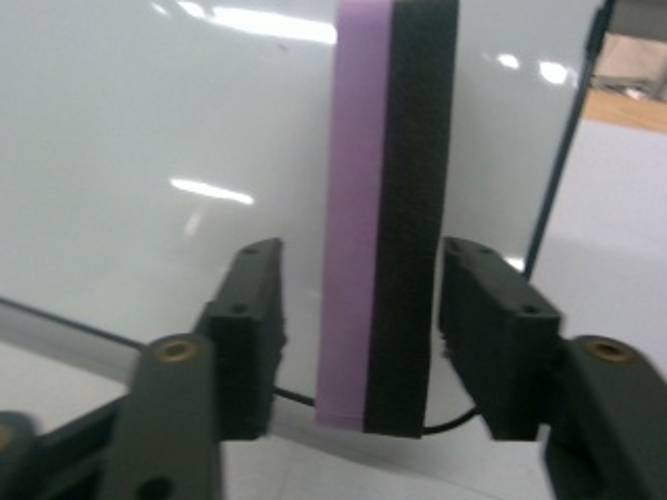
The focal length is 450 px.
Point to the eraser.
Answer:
(386,209)

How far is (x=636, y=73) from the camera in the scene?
144.7cm

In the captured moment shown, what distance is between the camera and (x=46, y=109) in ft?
0.563

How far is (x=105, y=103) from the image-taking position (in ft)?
0.549

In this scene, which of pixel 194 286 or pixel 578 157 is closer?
pixel 194 286

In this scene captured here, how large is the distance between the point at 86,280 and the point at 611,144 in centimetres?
35.7

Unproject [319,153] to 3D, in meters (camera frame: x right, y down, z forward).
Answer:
(-0.005, -0.033, 0.156)

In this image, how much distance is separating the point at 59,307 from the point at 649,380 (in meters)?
0.194

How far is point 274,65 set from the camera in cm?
15.5

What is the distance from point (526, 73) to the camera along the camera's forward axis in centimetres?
14.3

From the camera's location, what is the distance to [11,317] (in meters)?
0.210

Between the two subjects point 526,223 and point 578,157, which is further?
point 578,157

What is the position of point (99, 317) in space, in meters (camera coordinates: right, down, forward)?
(-0.093, 0.027, 0.177)

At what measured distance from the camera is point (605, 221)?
0.283m

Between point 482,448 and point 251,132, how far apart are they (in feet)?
0.509

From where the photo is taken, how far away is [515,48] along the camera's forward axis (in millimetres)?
143

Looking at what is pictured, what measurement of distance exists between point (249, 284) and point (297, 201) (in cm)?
7.7

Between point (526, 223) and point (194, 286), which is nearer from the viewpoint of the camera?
point (526, 223)
